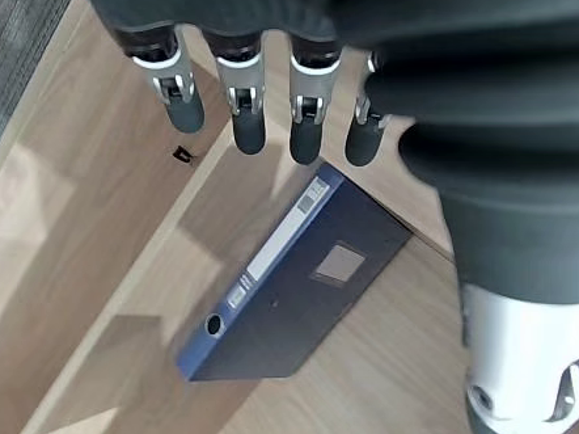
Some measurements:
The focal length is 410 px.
Q1. Determine whether point (295, 295) or point (212, 165) is closer to the camera.
A1. Point (212, 165).

Q2. For this image, determine the depth of point (398, 369). Round it.
A2. 57 centimetres.

Q3. Checking: how far is point (524, 88) from my camera right now? Round it.
A3. 5 centimetres.

Q4. Which has the larger distance to the camera, point (358, 311) or point (548, 62)?
A4. Point (358, 311).

Q5. Range to point (142, 260)? Round it.
A5. 40 centimetres.

